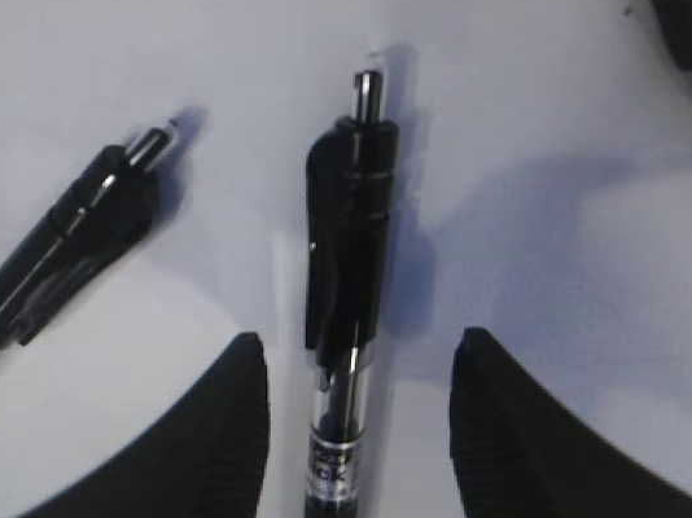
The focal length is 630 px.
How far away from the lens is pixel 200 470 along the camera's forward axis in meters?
0.078

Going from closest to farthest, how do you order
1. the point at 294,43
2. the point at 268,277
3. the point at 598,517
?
the point at 598,517
the point at 294,43
the point at 268,277

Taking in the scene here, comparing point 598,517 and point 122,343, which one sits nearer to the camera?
point 598,517

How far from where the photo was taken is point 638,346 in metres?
0.128

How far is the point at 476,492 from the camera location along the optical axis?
0.342ft

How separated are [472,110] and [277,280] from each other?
5.1 cm

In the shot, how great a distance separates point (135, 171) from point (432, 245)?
2.24 inches

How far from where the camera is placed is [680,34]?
3.81 inches

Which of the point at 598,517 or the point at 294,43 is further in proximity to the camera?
the point at 294,43

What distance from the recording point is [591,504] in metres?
0.068

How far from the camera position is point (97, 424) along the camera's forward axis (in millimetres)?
152

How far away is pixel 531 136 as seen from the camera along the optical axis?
0.112 metres

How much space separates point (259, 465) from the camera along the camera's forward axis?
0.113 m

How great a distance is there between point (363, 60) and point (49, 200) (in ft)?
0.223

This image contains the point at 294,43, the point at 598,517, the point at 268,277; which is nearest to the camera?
the point at 598,517

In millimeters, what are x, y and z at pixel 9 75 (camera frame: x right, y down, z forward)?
(-62, -34, 118)

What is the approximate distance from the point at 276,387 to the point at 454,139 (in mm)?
67

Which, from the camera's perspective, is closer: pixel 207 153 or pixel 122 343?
pixel 207 153

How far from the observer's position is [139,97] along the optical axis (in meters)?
0.117

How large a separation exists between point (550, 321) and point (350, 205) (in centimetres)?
4.9

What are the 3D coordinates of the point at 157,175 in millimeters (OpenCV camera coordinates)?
(-36, -16, 123)

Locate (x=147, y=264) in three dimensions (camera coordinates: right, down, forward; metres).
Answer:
(-0.041, 0.001, 0.132)

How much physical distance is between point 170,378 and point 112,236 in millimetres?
39
